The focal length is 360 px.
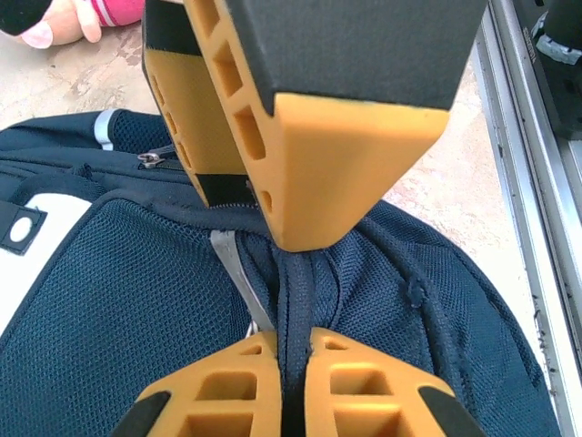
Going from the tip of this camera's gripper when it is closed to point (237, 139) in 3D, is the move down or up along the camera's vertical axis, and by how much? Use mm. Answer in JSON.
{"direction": "up", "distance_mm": 50}

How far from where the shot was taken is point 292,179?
0.062 m

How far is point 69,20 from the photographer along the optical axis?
1.278 ft

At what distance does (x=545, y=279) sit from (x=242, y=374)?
8.72 inches

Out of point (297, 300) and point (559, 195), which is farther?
point (559, 195)

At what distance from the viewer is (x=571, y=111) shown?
0.261m

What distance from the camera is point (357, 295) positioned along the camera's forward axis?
107mm

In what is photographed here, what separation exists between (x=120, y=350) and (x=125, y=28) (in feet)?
1.424

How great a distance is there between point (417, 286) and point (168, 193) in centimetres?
10.6

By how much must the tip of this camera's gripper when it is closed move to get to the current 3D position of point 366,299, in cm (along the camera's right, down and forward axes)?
(2.3, -0.9, 1.3)

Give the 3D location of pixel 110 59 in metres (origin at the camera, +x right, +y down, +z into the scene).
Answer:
(-0.202, -0.178, 0.400)

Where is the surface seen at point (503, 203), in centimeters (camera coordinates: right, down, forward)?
(14.9, -0.9, 24.2)

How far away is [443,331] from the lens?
0.330 feet

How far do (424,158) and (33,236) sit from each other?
0.834ft

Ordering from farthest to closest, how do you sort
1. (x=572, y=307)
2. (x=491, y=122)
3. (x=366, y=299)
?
(x=491, y=122), (x=572, y=307), (x=366, y=299)

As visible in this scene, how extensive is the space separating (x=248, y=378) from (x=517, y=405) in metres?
0.088

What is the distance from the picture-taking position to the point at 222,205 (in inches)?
4.93

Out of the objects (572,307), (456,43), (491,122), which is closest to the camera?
(456,43)

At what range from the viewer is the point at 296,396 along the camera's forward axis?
0.230 ft

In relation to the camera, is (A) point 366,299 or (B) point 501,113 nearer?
(A) point 366,299

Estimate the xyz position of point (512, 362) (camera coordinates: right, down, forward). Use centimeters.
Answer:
(7.0, 4.6, 10.9)

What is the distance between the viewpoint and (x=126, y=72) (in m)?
0.384

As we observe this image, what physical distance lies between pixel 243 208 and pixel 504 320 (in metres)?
0.096

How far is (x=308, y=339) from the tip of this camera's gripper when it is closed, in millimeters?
20

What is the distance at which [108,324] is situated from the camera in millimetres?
122

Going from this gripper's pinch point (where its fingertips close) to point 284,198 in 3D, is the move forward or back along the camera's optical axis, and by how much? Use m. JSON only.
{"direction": "back", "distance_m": 0.029}

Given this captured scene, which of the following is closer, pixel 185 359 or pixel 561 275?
pixel 185 359
